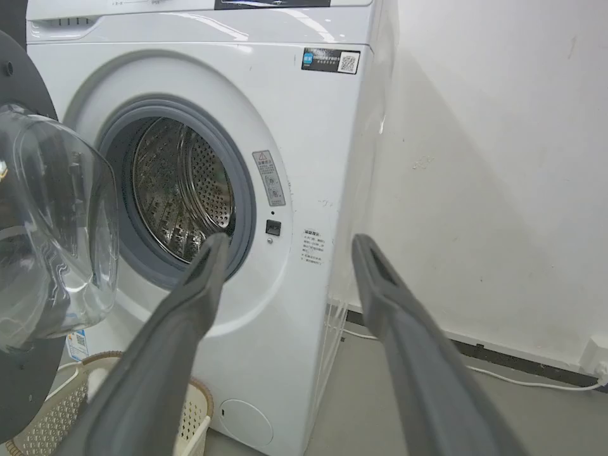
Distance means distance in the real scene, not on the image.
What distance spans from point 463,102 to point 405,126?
14.3cm

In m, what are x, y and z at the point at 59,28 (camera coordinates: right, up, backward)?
(-0.402, 0.331, -0.469)

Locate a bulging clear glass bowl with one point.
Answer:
[37, 228]

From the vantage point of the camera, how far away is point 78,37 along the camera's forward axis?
460 millimetres

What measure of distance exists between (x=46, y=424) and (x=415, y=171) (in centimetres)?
97.3

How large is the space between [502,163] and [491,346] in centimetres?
52.5

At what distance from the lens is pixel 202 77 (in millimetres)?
424

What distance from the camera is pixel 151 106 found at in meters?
0.463

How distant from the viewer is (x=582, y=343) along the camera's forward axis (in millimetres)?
859

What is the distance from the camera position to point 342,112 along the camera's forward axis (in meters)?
0.367

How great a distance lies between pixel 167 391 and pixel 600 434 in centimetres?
109.4

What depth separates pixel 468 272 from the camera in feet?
2.950

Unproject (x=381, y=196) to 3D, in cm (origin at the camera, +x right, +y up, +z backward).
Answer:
(22.0, 9.3, -91.1)

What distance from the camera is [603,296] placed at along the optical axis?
81.2 cm

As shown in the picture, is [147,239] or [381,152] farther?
[381,152]

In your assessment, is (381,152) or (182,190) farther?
(381,152)

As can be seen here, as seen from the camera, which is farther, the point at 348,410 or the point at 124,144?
the point at 348,410

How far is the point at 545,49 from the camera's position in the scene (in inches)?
27.64
